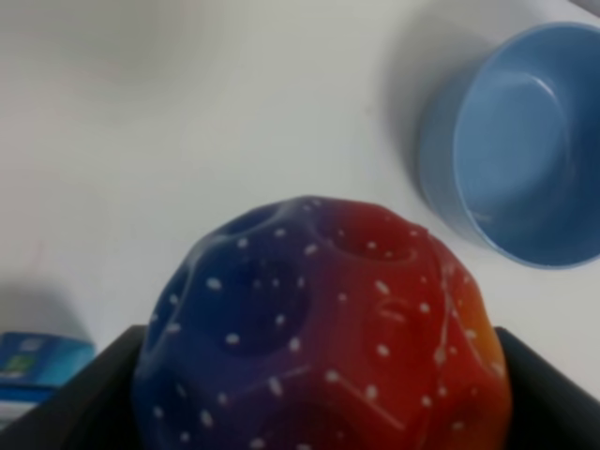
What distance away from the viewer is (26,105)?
0.239m

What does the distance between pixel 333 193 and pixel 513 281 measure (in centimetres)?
11.2

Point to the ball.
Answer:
[319,328]

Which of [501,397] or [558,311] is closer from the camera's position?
[501,397]

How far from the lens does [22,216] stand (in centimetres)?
24.2

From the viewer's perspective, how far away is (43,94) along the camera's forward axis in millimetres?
241

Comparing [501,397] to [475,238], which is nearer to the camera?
[501,397]

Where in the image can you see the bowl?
[524, 149]

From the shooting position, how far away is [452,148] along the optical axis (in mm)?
237

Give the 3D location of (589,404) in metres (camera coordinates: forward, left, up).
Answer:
(0.087, -0.044, -0.027)

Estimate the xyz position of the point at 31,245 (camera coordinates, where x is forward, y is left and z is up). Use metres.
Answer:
(0.245, 0.114, -0.007)

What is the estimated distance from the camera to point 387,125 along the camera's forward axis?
0.913 feet

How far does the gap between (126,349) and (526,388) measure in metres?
0.069

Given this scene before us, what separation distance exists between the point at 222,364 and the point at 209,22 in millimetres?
211

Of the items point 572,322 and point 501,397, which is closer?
point 501,397

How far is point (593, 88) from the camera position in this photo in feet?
0.911

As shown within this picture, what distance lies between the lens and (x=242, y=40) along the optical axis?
25.9 cm

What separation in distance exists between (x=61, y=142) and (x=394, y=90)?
155 millimetres

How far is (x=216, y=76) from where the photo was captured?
0.258 m
